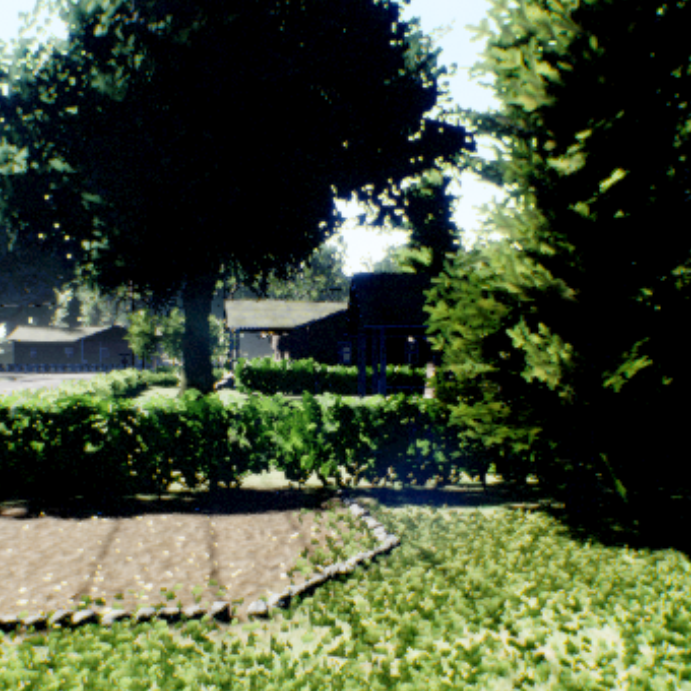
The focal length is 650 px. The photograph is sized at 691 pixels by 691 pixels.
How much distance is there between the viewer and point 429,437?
20.8 metres

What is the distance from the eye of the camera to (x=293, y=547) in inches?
338

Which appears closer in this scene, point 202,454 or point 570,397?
point 570,397

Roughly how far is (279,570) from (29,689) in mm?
3453

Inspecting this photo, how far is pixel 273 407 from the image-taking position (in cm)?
1178

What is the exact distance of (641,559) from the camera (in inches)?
325

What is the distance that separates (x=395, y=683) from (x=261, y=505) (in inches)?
252

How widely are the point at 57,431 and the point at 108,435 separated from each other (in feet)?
4.73

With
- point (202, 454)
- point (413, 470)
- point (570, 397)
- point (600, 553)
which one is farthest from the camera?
point (413, 470)

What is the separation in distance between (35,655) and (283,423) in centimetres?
777

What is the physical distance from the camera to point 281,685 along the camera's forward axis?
485cm

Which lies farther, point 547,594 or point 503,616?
point 547,594

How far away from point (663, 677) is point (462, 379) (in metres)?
6.37

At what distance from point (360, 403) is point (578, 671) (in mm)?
7116

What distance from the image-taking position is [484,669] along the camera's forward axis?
5.25m

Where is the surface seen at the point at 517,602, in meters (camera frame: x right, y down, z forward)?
(1.77, 2.70, 6.70)

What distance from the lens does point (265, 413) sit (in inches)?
466

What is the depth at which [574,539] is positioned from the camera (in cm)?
927

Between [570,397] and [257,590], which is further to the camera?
[570,397]

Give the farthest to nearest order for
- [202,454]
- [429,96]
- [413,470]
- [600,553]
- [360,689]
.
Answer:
[429,96] → [413,470] → [202,454] → [600,553] → [360,689]

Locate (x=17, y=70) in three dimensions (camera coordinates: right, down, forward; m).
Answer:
(-11.51, -9.48, 22.75)

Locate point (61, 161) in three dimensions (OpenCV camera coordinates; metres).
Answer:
(-12.76, -8.09, 28.99)

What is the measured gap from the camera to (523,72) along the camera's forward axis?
994cm
